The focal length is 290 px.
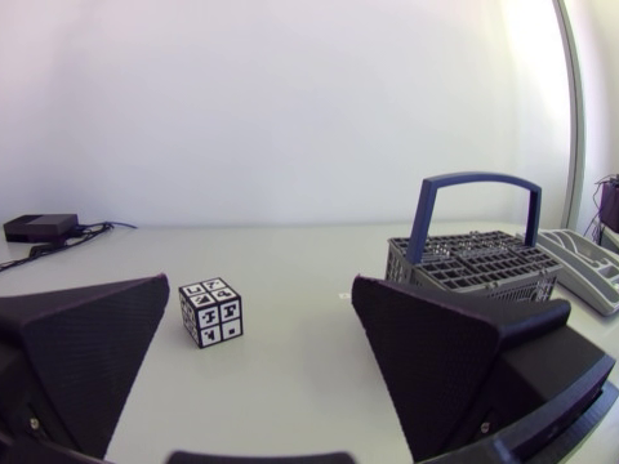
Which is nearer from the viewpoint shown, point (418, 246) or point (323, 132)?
point (418, 246)

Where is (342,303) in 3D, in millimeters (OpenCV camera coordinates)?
(53, 110, 442)

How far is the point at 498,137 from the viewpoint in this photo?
870mm

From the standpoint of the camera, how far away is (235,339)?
1.124 ft

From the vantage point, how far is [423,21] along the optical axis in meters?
0.698

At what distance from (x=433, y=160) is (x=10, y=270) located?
1180 millimetres

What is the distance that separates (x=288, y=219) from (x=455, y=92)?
684 mm

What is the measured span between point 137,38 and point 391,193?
866 mm

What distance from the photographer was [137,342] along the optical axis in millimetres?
71

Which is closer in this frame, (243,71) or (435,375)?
(435,375)

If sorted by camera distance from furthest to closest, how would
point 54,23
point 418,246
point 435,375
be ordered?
point 54,23 > point 418,246 > point 435,375

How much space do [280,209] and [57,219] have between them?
0.640 metres

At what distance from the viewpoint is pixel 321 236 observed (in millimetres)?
733

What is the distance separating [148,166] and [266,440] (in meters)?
0.726

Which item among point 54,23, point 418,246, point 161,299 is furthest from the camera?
point 54,23

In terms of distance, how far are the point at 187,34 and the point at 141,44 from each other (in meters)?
0.137

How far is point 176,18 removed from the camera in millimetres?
574

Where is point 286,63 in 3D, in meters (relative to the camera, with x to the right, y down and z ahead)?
(-0.046, -0.442, 0.679)

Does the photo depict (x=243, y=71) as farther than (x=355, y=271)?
Yes

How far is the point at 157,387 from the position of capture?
24.4 centimetres

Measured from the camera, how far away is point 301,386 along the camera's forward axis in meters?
0.278

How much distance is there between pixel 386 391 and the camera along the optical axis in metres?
0.271

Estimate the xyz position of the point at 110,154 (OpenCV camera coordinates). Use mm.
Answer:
(-550, -214, 656)
